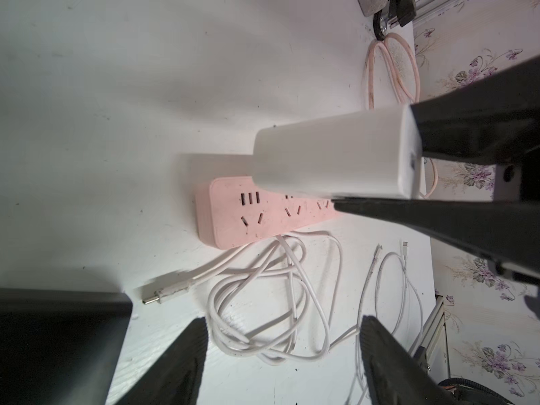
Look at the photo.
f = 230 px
Question: A person faces the camera. To push the pink power strip at pixel x=245, y=213 toward the white charger plug at pixel x=332, y=158, which way should they slide it, their left or right?
Answer: Left

Question: If someone pokes the right side of the white charger plug at pixel x=332, y=158 from the camera's perspective, does it slide farther or closer with respect to the pink power strip at pixel x=245, y=213?
Answer: Closer

Question: Would the white charger plug at pixel x=332, y=158 need a longer hook than the pink power strip at pixel x=245, y=213 to pull it in to the camera?
Answer: No

